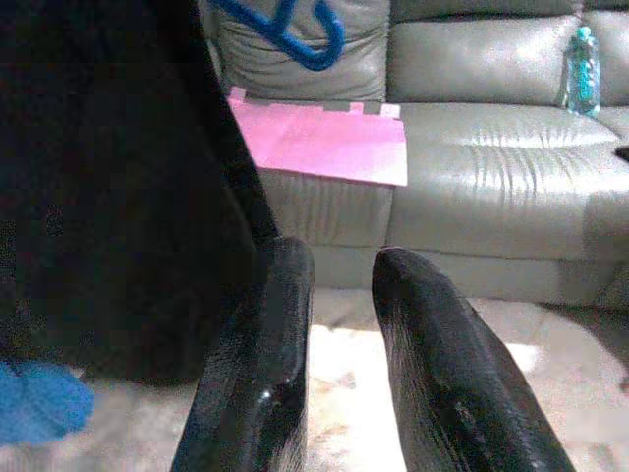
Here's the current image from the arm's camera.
<question>Please tell me the depth of the spot at (38, 449) as seen from the camera. Tell me briefly.</question>
<answer>The spot at (38, 449) sits about 831 millimeters away.</answer>
<question>In this picture, how far from the camera is the spot at (86, 449)? Tell me briefly.</question>
<answer>That's 828 millimeters.</answer>
<question>What's the spatial distance between the spot at (38, 449) and the spot at (345, 186)? Tell me briefly.</question>
<answer>It's about 853 millimeters.</answer>
<question>Tell me the distance from the viewpoint to the spot at (348, 324). Tell me briefly.</question>
<answer>Close to 1044 millimeters.</answer>
<question>Tell me the distance from the camera to the spot at (504, 133). Tell me briefly.</question>
<answer>Around 999 millimeters.</answer>
<question>please estimate depth for the spot at (345, 186)
Tell me briefly.</question>
<answer>Around 833 millimeters.</answer>
<question>am i right that the spot at (426, 353) is further from camera than the spot at (467, 189)</question>
<answer>no</answer>
<question>For the log: distance between the spot at (348, 324) and the spot at (426, 353)? Tell me briefly.</question>
<answer>It comes to 1007 millimeters.</answer>
